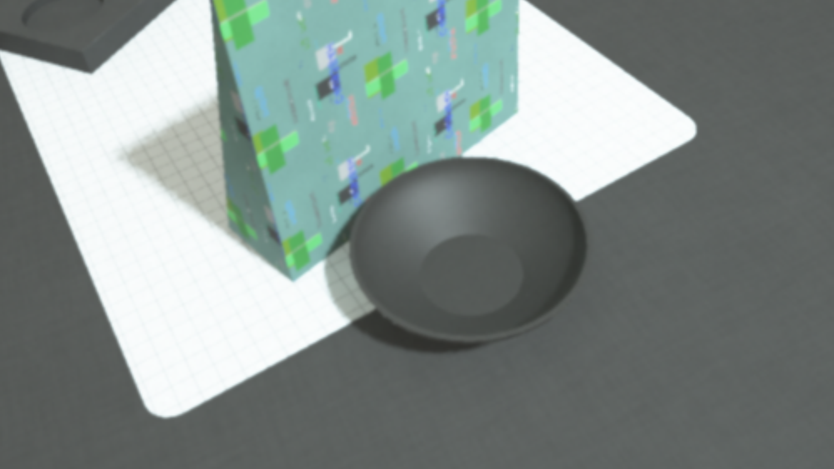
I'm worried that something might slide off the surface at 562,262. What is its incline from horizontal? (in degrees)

39°

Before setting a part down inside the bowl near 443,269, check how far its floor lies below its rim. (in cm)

2 centimetres

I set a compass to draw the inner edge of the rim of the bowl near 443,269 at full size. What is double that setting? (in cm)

9 centimetres

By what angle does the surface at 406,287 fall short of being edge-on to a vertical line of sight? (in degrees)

60°

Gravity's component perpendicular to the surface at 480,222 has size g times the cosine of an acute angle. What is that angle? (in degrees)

29°

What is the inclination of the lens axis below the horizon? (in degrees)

48°

